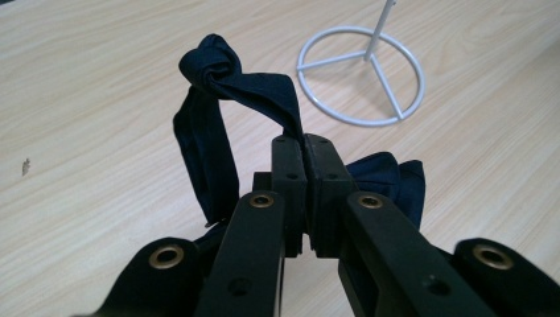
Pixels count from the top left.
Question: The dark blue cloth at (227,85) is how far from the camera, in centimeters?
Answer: roughly 11.0 centimeters

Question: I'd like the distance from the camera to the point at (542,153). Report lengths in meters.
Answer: roughly 0.281 meters

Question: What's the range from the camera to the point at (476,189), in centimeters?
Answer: roughly 26.0 centimeters

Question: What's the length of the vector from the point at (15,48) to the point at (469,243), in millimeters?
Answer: roughly 417 millimeters

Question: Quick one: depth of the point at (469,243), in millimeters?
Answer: roughly 62 millimeters

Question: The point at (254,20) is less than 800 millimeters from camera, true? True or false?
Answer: true

